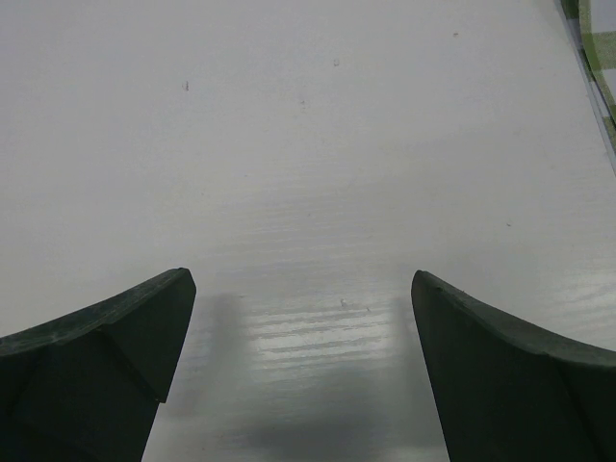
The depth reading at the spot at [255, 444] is 15.9 centimetres.
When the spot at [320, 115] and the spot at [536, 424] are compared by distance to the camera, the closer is the spot at [536, 424].
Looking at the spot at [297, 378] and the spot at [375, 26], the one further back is the spot at [375, 26].
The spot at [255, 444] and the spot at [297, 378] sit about 3.2 centimetres from each other.
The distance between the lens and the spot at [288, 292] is 18.1 centimetres.
